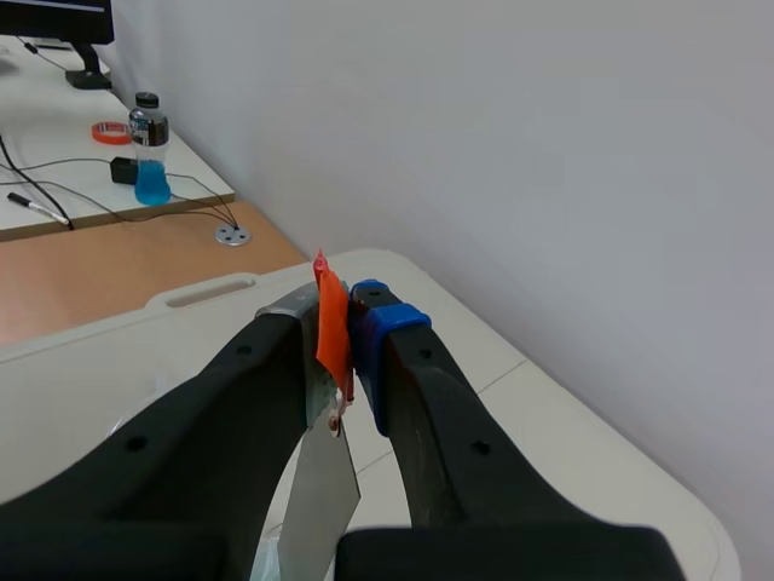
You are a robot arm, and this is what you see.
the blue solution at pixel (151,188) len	3.6 inches
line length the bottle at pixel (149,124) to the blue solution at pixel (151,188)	5.8 inches
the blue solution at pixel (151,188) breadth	2.4 inches
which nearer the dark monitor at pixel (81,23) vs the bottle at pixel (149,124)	the bottle
